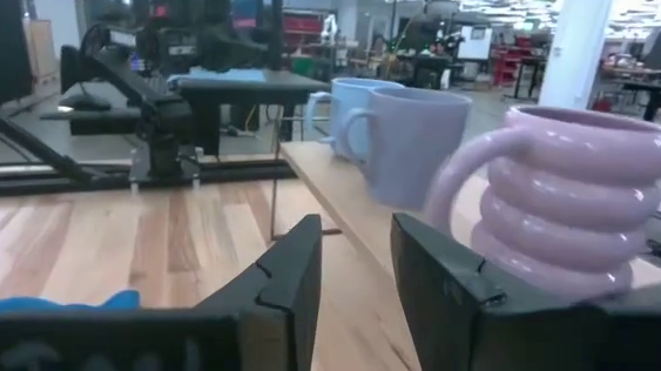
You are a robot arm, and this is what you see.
Of the light blue mug at pixel (350, 88) and the purple mug at pixel (578, 161), which is nearer to your fingertips? Reply in plain English.
The purple mug is closer.
